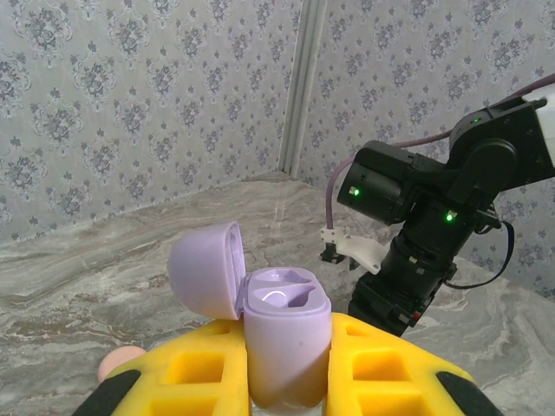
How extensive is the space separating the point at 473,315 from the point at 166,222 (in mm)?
532

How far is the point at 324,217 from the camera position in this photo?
0.727 meters

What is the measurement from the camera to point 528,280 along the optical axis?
65.0 centimetres

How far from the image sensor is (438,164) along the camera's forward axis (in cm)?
28.8

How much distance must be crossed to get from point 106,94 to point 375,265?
0.483 m

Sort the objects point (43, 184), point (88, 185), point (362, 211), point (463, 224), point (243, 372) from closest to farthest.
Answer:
1. point (243, 372)
2. point (463, 224)
3. point (362, 211)
4. point (43, 184)
5. point (88, 185)

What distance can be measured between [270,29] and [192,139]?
299mm

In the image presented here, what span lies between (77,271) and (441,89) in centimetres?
72.8

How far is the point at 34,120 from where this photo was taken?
485mm

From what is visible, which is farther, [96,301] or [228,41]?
[228,41]

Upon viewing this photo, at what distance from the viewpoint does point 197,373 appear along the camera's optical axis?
72 millimetres

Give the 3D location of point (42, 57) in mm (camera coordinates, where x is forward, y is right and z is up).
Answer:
(461, -320, 206)

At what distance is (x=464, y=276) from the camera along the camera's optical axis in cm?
60.3

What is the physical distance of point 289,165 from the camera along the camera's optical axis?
0.976 metres

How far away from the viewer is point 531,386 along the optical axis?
0.413 metres

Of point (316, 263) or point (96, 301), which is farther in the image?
point (316, 263)

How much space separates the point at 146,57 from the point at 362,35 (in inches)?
18.81

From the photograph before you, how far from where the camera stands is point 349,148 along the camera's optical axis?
0.857m

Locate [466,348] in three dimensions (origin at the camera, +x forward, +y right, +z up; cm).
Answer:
(45.3, 25.7, -18.9)

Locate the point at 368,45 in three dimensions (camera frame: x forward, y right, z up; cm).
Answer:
(76.0, 21.0, 36.6)

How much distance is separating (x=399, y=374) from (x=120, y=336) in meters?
0.398

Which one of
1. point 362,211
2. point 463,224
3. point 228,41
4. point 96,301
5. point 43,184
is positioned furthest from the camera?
point 228,41

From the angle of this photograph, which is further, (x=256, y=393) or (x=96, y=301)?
(x=96, y=301)
